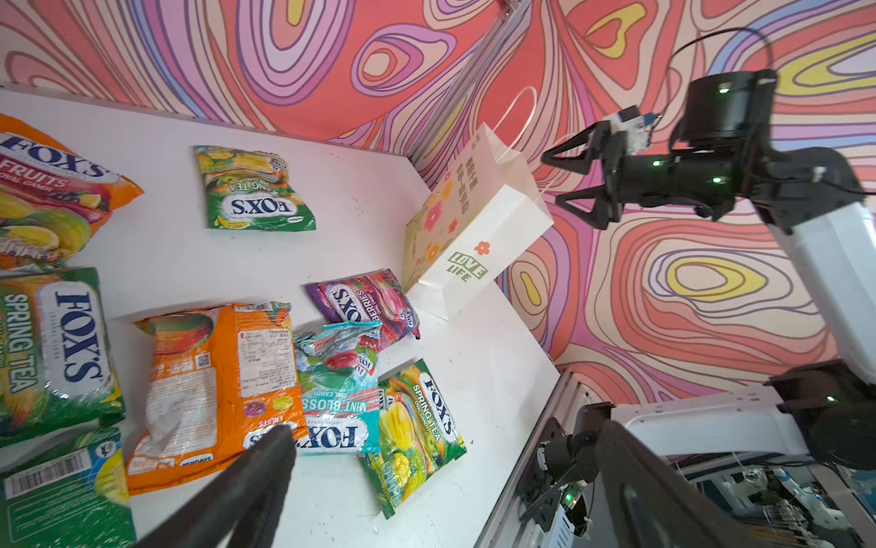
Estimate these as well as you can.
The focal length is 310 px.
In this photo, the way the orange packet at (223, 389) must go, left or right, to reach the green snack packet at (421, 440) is right.
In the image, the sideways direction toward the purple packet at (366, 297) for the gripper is left.
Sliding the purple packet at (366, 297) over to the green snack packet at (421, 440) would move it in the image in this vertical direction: down.
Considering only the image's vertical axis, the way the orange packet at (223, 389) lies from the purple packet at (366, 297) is down.
